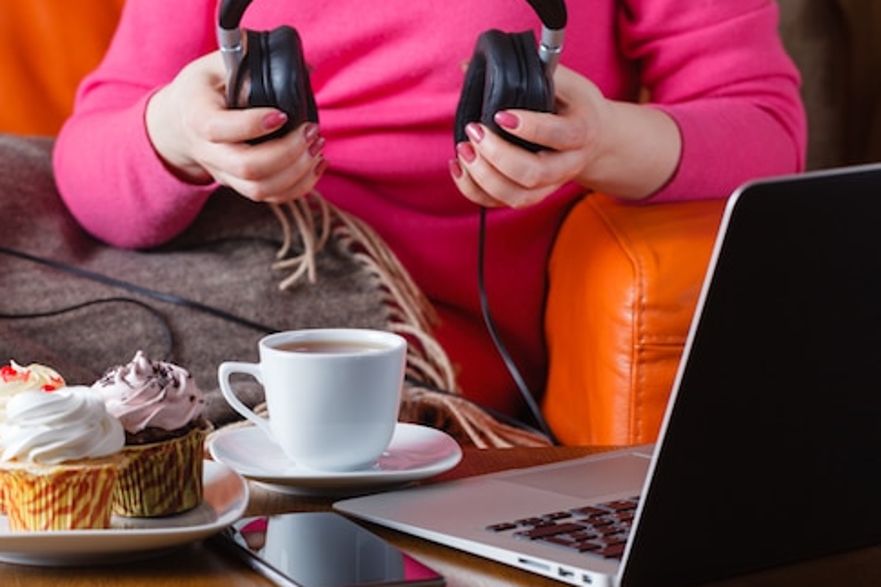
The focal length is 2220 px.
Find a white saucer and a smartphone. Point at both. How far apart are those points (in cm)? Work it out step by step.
White saucer: pixel (62, 547), depth ≈ 108.0 cm
Smartphone: pixel (327, 558), depth ≈ 109.2 cm
Gap in the image plane ≈ 13.0 cm
Depth gap = 109.2 - 108.0 = 1.2 cm
Straight-line distance = sqrt(gap in the image plane^2 + depth gap^2) = sqrt(13.0^2 + 1.2^2) = 13.1 cm
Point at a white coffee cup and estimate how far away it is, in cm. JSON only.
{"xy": [326, 393], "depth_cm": 119.9}
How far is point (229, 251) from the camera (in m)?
1.850
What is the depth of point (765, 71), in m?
1.827
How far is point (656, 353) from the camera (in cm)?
159.8
